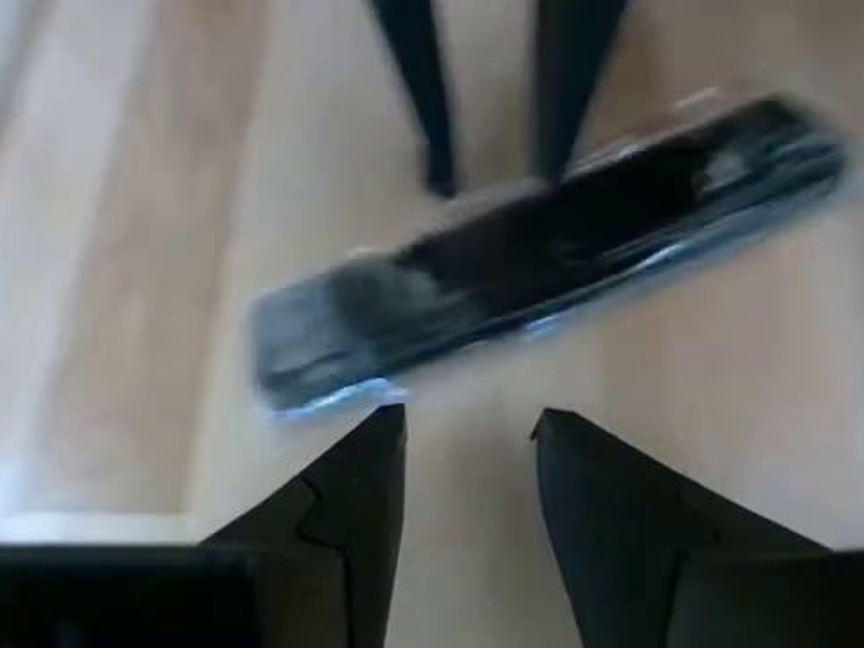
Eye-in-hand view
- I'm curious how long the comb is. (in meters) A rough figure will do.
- Approximately 0.13 metres.
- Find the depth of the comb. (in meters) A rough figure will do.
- Approximately 0.12 metres.
